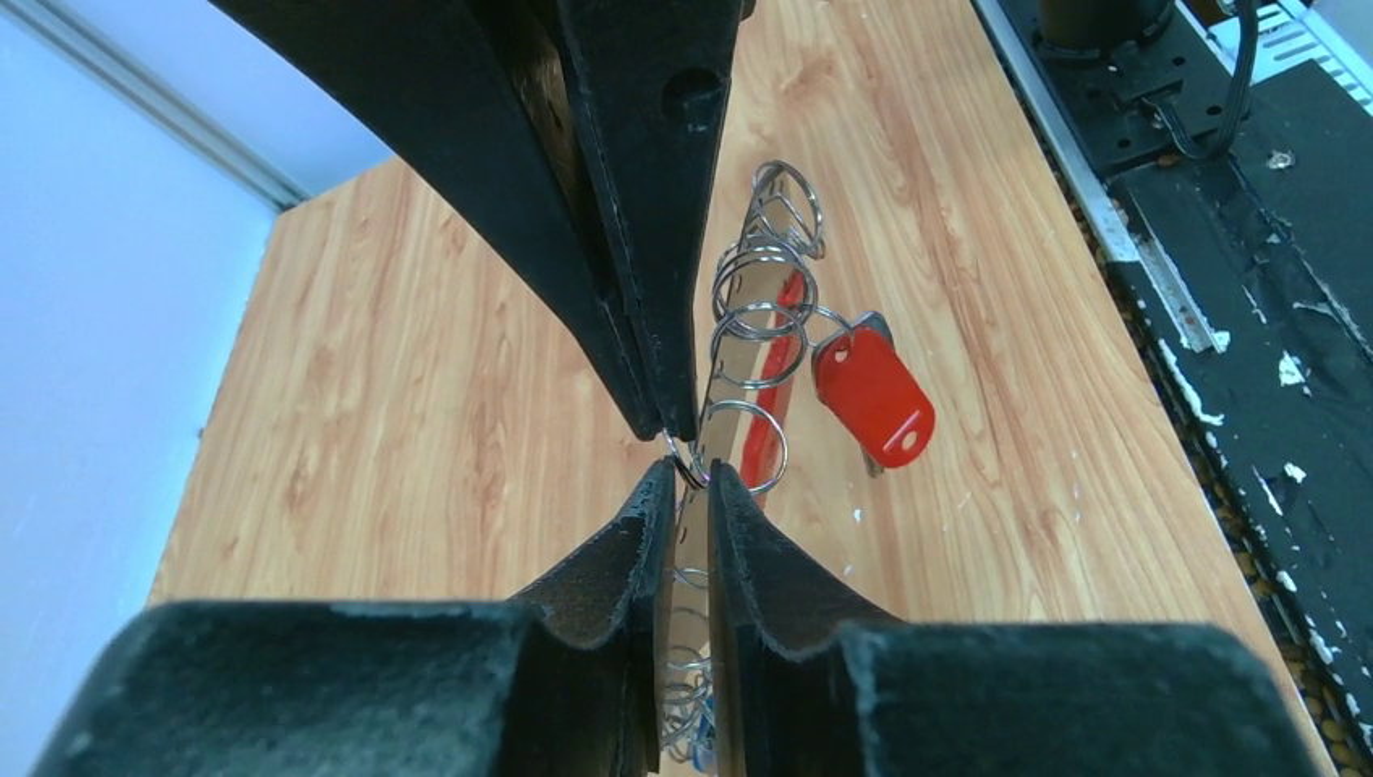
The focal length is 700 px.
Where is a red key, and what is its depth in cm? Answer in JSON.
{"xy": [875, 397], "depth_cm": 18.0}
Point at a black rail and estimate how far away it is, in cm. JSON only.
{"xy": [1231, 293], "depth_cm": 30.5}
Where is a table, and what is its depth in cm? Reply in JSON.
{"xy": [403, 405], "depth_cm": 52.0}
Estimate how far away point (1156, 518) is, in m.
0.279
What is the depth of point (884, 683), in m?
0.033
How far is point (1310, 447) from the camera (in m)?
0.267
